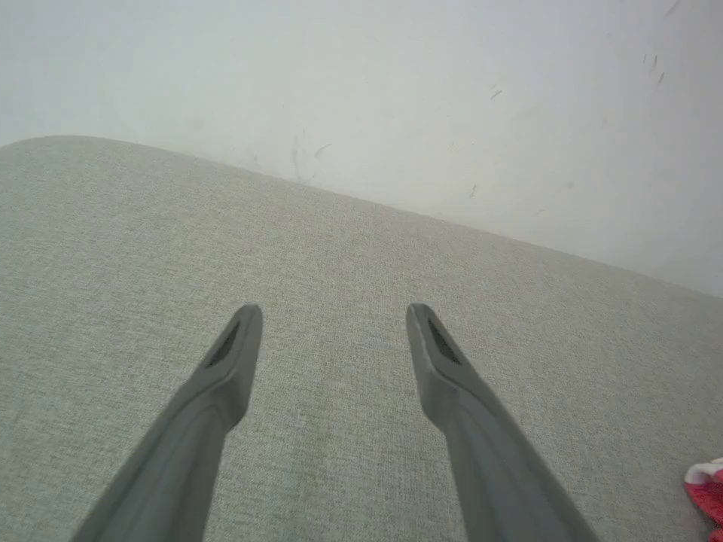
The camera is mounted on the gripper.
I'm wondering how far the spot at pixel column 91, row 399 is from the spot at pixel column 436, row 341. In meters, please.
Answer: 0.172
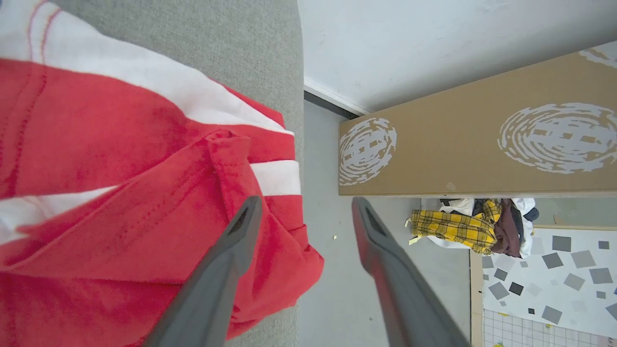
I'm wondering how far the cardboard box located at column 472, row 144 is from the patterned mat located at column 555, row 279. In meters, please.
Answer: 1.208
